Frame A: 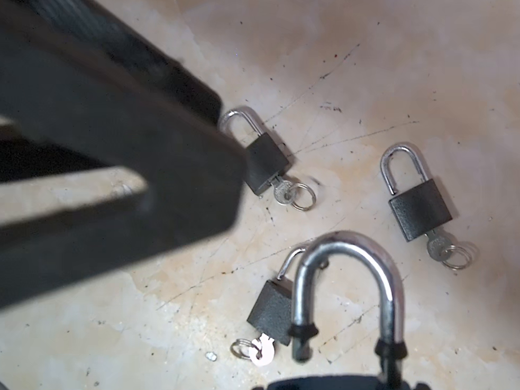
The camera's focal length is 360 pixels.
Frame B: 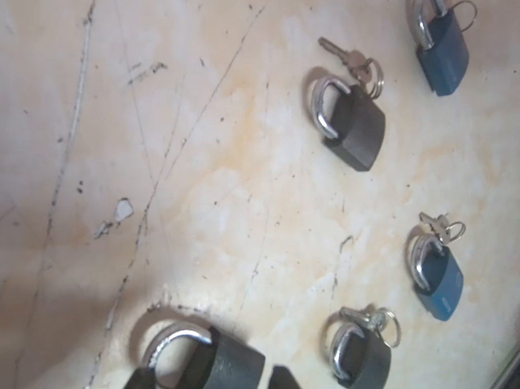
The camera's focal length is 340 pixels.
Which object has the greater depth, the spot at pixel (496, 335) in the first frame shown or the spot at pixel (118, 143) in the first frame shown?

The spot at pixel (496, 335) in the first frame shown.

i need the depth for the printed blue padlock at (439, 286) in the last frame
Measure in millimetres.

Roughly 241 millimeters.

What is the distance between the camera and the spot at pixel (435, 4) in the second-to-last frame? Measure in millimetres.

Somewhere near 237 millimeters.

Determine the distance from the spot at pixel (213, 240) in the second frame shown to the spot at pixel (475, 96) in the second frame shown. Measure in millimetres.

~262 millimeters

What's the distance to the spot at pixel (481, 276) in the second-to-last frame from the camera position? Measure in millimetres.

201 millimeters.

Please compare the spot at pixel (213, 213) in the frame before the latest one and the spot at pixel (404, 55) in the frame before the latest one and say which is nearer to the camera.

The spot at pixel (213, 213) in the frame before the latest one is nearer.

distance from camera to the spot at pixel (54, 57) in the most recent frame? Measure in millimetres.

Depth: 92 millimeters.

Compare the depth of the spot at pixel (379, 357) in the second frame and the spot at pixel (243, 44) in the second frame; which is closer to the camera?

The spot at pixel (243, 44) in the second frame, by the look of it.

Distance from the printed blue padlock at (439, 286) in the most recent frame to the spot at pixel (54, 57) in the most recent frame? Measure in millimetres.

I get 248 millimeters.

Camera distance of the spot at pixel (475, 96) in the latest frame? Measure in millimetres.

I'd estimate 296 millimeters.

